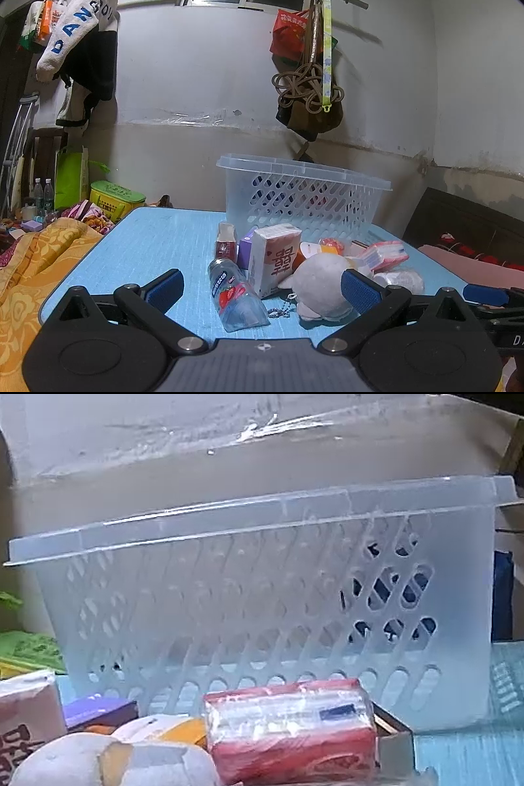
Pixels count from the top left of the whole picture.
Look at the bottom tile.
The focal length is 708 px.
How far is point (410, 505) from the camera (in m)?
0.31
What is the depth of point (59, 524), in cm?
130.4
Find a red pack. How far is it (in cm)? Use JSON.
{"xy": [289, 732], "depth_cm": 22.6}
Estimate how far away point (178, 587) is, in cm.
35.9
